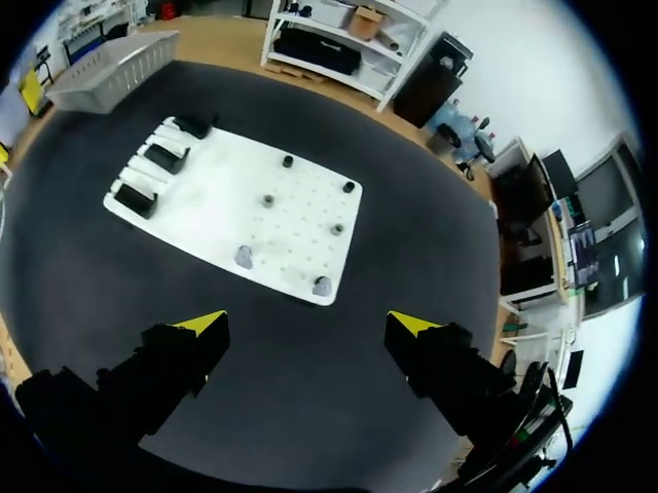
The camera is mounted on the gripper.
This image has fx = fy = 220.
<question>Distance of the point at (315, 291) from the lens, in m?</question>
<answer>0.207 metres</answer>
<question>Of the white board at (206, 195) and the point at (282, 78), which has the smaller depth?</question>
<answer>the white board at (206, 195)</answer>
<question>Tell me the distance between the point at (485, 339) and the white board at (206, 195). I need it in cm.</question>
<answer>49.1 centimetres</answer>
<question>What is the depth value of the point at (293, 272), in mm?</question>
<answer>212 millimetres</answer>
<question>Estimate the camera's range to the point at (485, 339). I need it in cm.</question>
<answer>27.5 centimetres</answer>
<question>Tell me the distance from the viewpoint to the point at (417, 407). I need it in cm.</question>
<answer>20.4 centimetres</answer>
